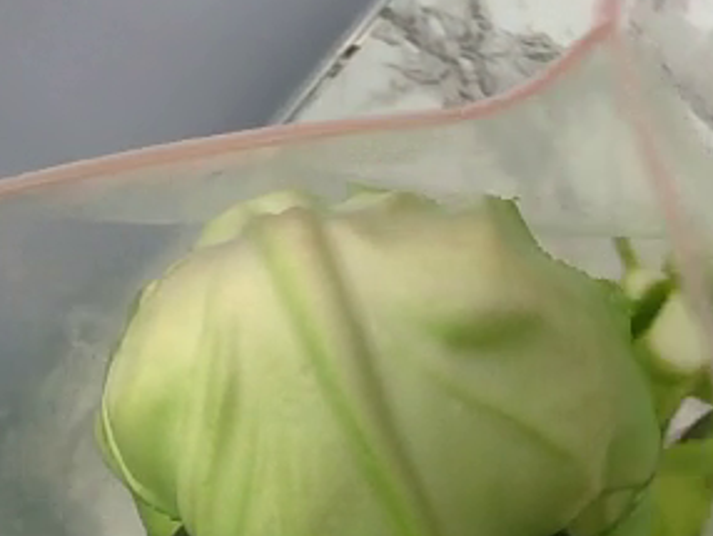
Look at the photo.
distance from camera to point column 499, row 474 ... 112mm
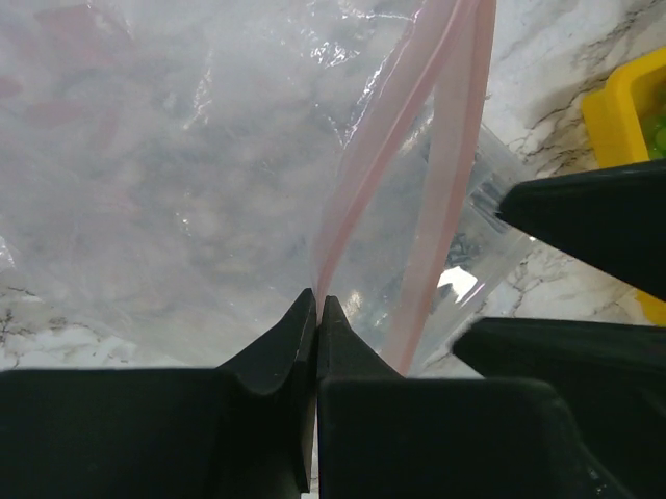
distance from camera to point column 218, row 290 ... 350mm
